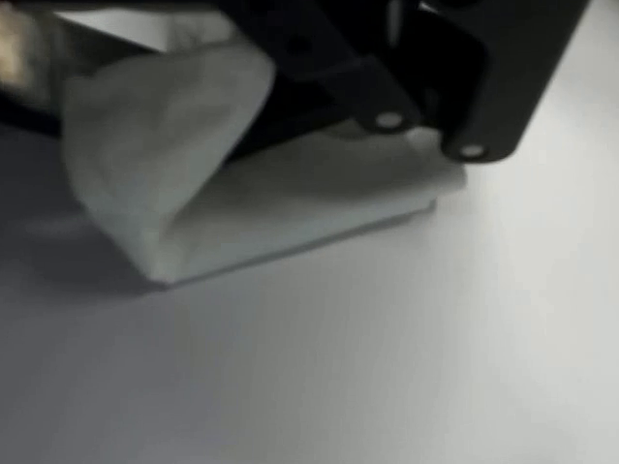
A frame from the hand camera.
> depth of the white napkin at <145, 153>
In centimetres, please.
Approximately 13.1 cm
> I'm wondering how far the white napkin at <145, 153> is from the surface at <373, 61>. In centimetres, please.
Approximately 5.0 cm
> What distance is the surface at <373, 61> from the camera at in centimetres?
Approximately 10.1 cm
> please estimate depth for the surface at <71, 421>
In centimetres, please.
Approximately 12.7 cm
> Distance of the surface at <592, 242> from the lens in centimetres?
Approximately 15.0 cm
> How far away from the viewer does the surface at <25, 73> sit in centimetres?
Approximately 13.2 cm
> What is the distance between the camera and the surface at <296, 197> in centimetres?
Approximately 14.2 cm
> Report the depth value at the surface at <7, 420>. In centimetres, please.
Approximately 12.6 cm
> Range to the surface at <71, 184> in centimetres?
Approximately 13.6 cm
